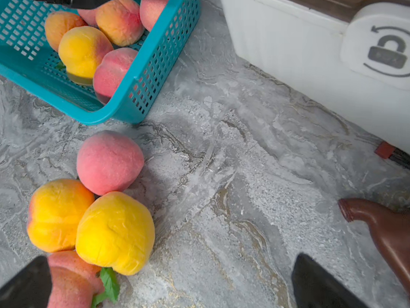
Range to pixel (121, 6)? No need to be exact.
32 centimetres
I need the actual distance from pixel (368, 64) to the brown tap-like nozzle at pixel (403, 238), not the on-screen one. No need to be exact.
14 centimetres
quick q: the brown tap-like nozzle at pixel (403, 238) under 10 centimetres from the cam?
nope
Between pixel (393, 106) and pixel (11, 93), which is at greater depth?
pixel (11, 93)
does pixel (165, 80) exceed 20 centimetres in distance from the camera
yep
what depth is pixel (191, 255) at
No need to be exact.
28 centimetres
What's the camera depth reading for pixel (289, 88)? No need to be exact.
31 centimetres
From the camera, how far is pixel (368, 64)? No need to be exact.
17 centimetres
